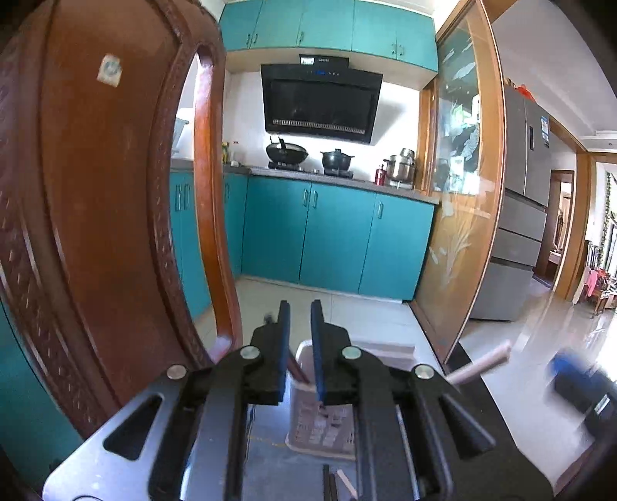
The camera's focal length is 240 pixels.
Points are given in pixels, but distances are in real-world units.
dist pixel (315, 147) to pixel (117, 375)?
Around 1.98 m
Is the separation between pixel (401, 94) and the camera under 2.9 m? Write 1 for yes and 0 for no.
1
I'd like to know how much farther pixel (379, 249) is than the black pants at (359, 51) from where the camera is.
I can't spot any black pants.
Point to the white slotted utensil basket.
(321, 431)
